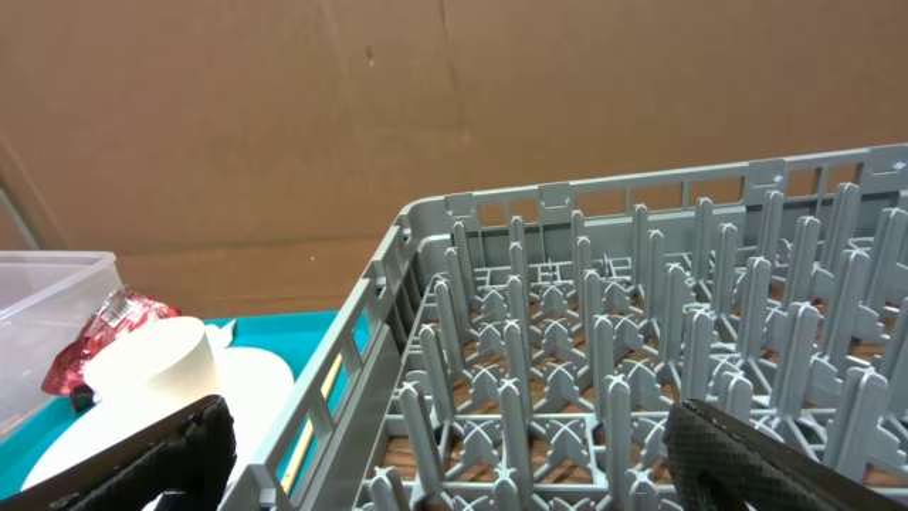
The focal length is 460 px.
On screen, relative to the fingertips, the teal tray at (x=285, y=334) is higher.
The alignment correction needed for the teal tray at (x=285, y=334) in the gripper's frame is 17.1 cm left and 20.1 cm down.
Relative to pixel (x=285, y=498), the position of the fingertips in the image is higher.
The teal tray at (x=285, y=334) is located 41.6 cm from the end effector's fingertips.
